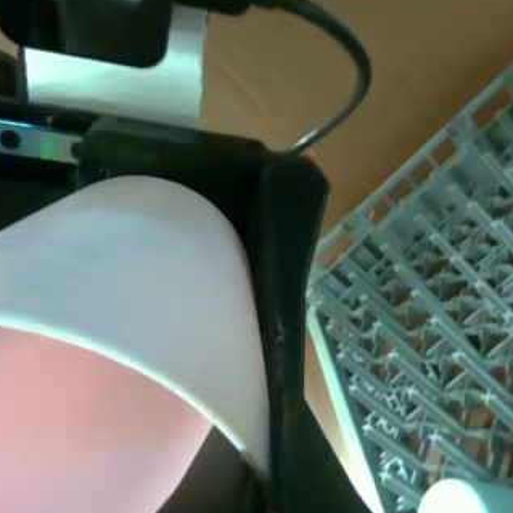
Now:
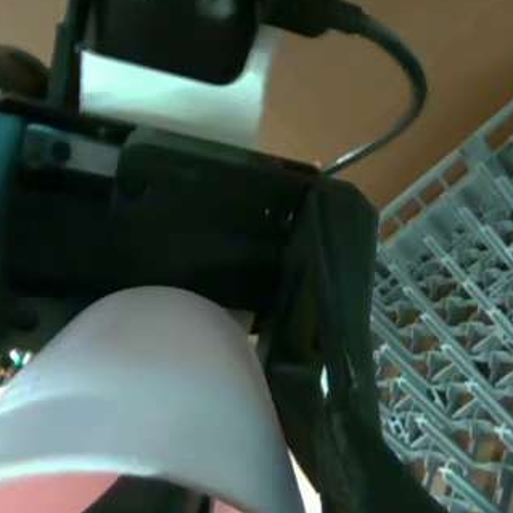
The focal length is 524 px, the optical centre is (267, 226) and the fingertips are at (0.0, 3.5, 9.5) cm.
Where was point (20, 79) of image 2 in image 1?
out of view
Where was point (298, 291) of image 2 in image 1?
[260, 256]
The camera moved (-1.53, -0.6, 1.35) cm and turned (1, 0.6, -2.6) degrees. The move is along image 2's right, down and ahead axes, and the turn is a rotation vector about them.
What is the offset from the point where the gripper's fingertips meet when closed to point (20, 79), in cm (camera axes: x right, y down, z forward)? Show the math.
In image 1: out of view, so can't triangulate
Depth by eye: about 22.2 cm
Right of the camera: about -10.6 cm
Down from the camera: about -6.3 cm
Offset = (right, down, depth) - fingertips = (-10.6, -6.3, 22.2) - (0.0, 3.5, 9.5) = (-10.6, -9.8, 12.7) cm
Is that point where the fingertips would close? no
